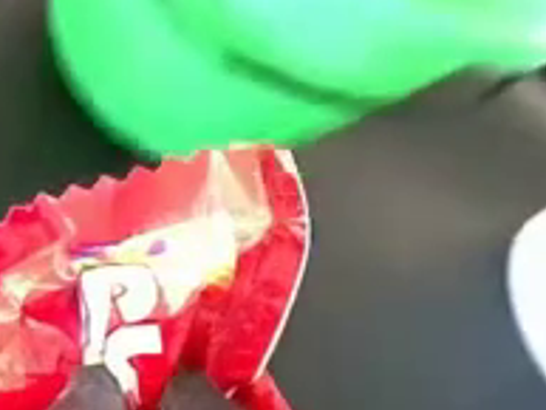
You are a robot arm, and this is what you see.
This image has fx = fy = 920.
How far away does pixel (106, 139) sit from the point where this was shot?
Approximately 344 millimeters.
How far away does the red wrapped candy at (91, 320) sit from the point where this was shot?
Approximately 108 millimeters.
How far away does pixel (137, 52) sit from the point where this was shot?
Approximately 291 millimeters.
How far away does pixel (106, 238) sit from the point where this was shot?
Approximately 119 millimeters.
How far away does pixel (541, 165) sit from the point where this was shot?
Approximately 535 millimeters.
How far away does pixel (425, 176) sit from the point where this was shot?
Approximately 465 millimeters.
